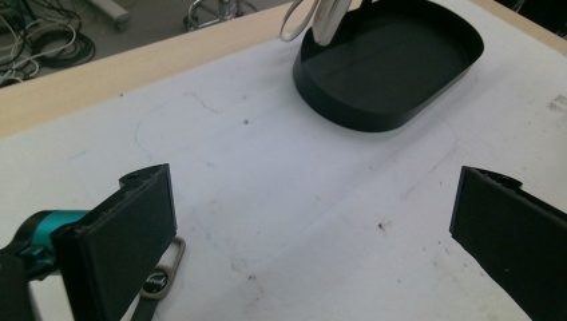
- Give me the range from the camera to the carabiner clip located at (162,274). Give it in meters. No need to be exact. Just the number.
= 0.19
- Tell me which of the spot at pixel (491,63) and the spot at pixel (397,183) sits nearer to the lens.
= spot at pixel (397,183)
- If I'm looking through this camera, how far away is the spot at pixel (193,274) in meters? No need to be exact. Just the number.
= 0.20
- I'd like to know which is nearer the camera: the spot at pixel (368,22) or the spot at pixel (153,55).
= spot at pixel (153,55)
